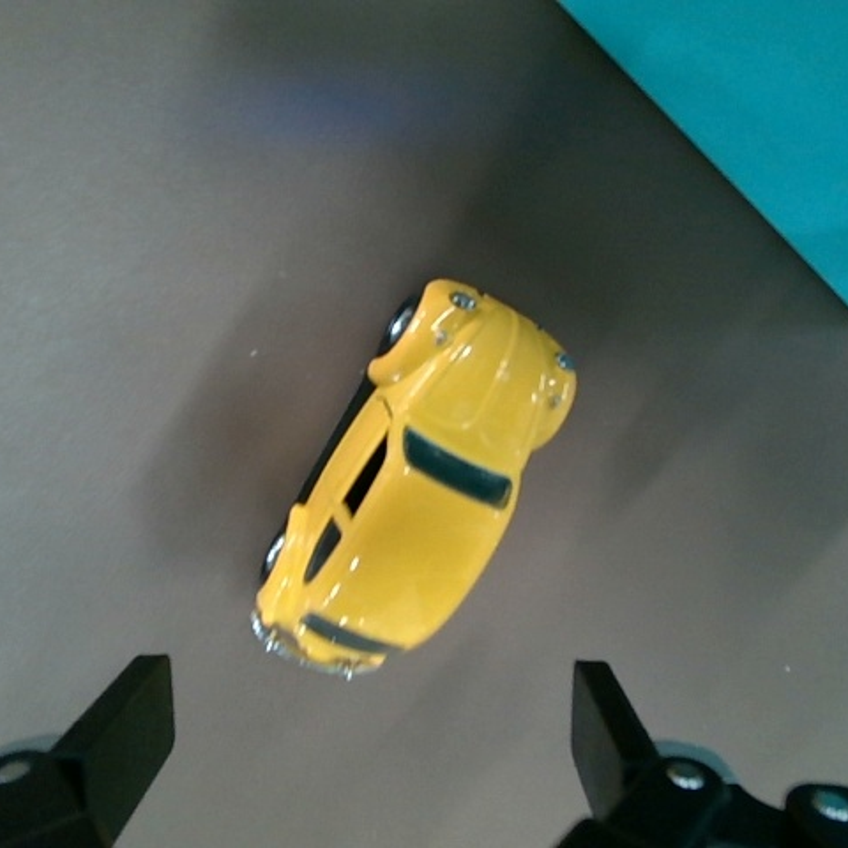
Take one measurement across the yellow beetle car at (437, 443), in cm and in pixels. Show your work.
Real size ≈ 10.6 cm
Opposite edges: (318, 669), (510, 308)
Size in pixels = √((510 - 318)² + (669 - 308)²) = 409 px
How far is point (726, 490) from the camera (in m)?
0.211
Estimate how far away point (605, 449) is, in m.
0.199
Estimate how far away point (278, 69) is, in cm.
15.2
